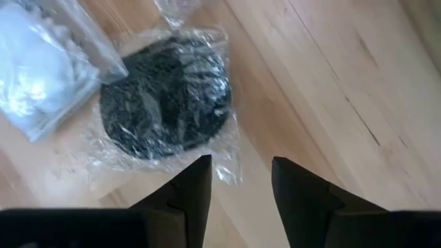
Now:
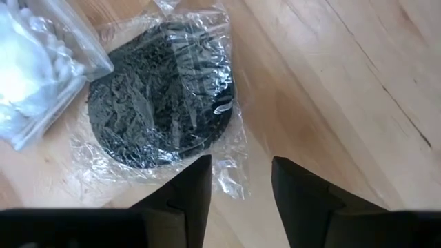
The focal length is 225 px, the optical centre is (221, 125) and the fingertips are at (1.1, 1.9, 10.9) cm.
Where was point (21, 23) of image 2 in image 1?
[47, 32]
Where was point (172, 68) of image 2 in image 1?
[179, 76]
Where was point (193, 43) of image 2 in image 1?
[197, 55]
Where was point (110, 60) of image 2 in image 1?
[125, 67]
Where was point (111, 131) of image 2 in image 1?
[123, 127]
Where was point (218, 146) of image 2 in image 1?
[216, 142]
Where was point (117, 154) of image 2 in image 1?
[127, 147]
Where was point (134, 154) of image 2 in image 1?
[142, 147]
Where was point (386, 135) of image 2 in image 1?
[348, 135]
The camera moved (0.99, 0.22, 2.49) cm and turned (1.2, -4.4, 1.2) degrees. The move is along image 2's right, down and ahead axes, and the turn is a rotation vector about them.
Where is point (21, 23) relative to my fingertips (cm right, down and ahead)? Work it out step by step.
In image 1: (47, 32)
Lens distortion: small
With the camera's turn undone = (47, 32) rotated by (-1.2, 4.4, -1.2) degrees = (73, 46)
Parallax in x = 73 − 21 = 52 px
Pixels from centre = 73 − 221 = -148 px
Depth = (focal length × move right − pixels from centre × move ahead) / parallax = (225 × 0.99 − (-148) × 2.49) / 52 = (222.75 − (-368.52)) / 52 = 591.27 / 52 = 11.4 cm
Right of the camera ≈ -10.3 cm
Down from the camera ≈ -5.2 cm
From the fingertips = (right, down, depth) − fingertips = (-10.3, -5.2, 11.4) − (1.1, 1.9, 10.9) = (-11.4, -7.1, 0.5) cm
Between the fingers? no
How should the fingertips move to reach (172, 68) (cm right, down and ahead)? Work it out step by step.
In image 1: (179, 76)
Lens distortion: small
With the camera's turn undone = (179, 76) rotated by (-1.2, 4.4, -1.2) degrees = (196, 82)
Parallax in x = 196 − 172 = 24 px
Pixels from centre = 196 − 221 = -25 px
Depth = (focal length × move right − pixels from centre × move ahead) / parallax = (225 × 0.99 − (-25) × 2.49) / 24 = (222.75 − (-62.25)) / 24 = 285 / 24 = 11.9 cm
Right of the camera = (x − centre x) × depth / focal length = (172 − 221) × 11.9 / 225 = -2.6 cm
Down from the camera = (y − centre y) × depth / focal length = (68 − 125) × 11.9 / 225 = -3.0 cm
From the fingertips = (right, down, depth) − fingertips = (-2.6, -3.0, 11.9) − (1.1, 1.9, 10.9) = (-3.7, -4.9, 1.0) cm
Between the fingers? no
